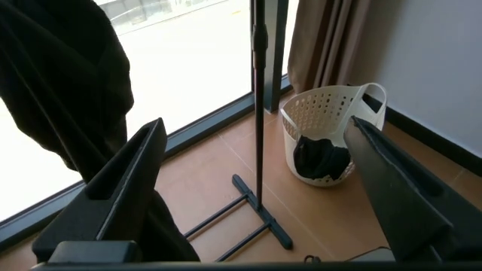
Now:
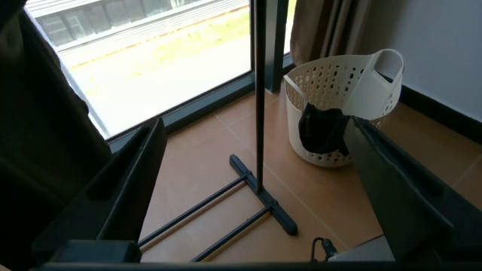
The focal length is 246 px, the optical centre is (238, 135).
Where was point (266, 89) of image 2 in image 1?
[266, 110]
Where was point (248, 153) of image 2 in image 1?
[249, 172]
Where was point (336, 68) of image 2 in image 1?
[328, 96]
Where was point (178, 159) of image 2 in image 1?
[185, 177]
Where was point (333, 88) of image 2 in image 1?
[326, 113]
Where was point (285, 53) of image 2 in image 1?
[283, 74]
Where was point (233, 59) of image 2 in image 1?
[235, 81]
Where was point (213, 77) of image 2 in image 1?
[216, 97]
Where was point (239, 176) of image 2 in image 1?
[241, 195]
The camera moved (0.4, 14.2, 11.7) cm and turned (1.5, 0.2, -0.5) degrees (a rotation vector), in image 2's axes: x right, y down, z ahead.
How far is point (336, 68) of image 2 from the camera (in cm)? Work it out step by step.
Match in image 1: (328, 96)
Lens distortion: small
With the camera's turn undone = (328, 96) rotated by (-1.5, -0.2, 0.5) degrees = (327, 103)
Shift in y = 103 - 68 = 35 px
Pixels from centre = 103 - 135 = -32 px
Depth = (focal length * move down - pixels from centre * move ahead) / shift = (246 * 14.2 - (-32) * 11.7) / 35 = (3493.2 - (-374.4)) / 35 = 3867.6 / 35 = 110.5 cm
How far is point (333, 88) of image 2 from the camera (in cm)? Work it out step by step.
Match in image 1: (326, 113)
Lens distortion: small
With the camera's turn undone = (326, 113) rotated by (-1.5, -0.2, 0.5) degrees = (325, 120)
Shift in y = 120 - 88 = 32 px
Pixels from centre = 120 - 135 = -15 px
Depth = (focal length * move down - pixels from centre * move ahead) / shift = (246 * 14.2 - (-15) * 11.7) / 32 = (3493.2 - (-175.5)) / 32 = 3668.7 / 32 = 114.6 cm
